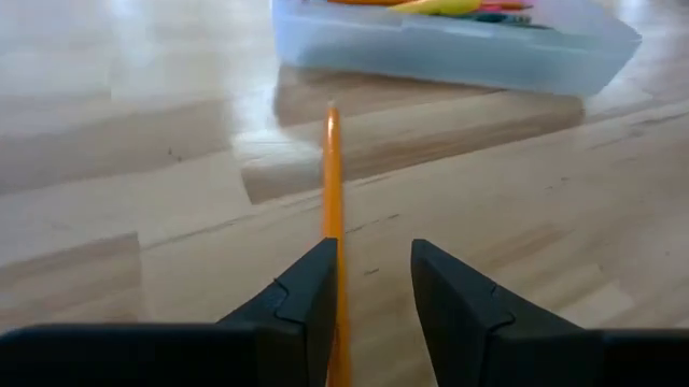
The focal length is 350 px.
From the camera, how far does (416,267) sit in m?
0.099

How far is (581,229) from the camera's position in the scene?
0.462ft

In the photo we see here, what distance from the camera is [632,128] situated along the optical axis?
19.6 cm

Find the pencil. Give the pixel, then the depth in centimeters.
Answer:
[333, 171], 14.9 centimeters

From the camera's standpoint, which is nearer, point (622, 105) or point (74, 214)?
point (74, 214)

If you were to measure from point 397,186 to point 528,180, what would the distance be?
0.062 metres

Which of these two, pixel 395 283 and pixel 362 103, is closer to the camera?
pixel 395 283

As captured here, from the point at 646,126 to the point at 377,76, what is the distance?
0.159 meters

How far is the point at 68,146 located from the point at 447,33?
193 millimetres

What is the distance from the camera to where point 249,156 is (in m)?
0.154

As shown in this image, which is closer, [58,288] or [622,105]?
[58,288]

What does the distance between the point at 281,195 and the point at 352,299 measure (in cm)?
5.2

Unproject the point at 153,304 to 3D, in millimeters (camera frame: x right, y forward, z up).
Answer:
(-59, 105, -33)

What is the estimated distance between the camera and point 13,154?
142mm

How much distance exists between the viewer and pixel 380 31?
0.191 meters

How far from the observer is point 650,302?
12.0 cm

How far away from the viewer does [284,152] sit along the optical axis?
0.158 m

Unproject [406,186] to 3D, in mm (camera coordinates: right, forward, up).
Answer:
(25, 149, 4)
